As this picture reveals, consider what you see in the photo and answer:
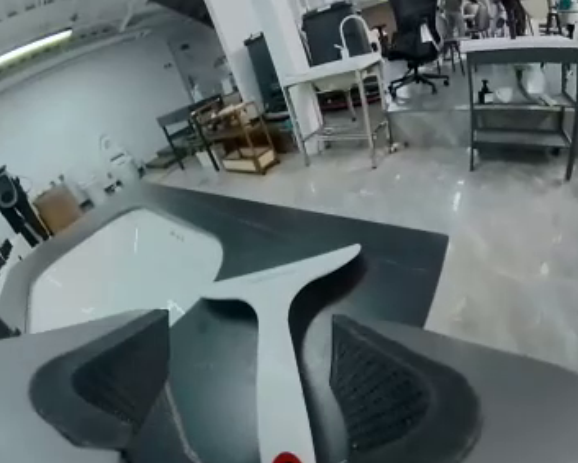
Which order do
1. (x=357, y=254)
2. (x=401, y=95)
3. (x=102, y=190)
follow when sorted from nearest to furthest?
1. (x=357, y=254)
2. (x=401, y=95)
3. (x=102, y=190)

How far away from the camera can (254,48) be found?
2254 mm

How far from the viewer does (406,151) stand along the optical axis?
1972 millimetres

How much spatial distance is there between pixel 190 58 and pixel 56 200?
3929mm

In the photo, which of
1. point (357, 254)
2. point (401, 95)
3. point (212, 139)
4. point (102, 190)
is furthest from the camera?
point (102, 190)

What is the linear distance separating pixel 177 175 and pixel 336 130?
2387 mm

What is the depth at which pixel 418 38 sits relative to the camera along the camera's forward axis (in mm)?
1748

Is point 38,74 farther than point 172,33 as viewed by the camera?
No

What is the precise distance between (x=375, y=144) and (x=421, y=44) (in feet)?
3.38

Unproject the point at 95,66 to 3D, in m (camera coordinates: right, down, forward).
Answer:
(-3.407, -2.919, 3.013)

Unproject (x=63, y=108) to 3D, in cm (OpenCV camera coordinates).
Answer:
(-382.8, -202.4, 285.6)

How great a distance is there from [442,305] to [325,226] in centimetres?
94.2

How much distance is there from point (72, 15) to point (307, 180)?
140.91 inches

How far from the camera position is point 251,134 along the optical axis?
96.03 inches

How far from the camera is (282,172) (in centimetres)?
234.7

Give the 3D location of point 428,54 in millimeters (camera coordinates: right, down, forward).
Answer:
(1334, -1543, 1824)

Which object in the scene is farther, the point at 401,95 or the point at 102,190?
the point at 102,190

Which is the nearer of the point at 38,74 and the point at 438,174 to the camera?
the point at 438,174

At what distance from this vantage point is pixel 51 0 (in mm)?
1355

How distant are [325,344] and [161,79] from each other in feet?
18.18

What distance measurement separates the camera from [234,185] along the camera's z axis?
2440mm

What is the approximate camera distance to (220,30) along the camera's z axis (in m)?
2.18

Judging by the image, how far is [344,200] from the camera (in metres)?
1.72
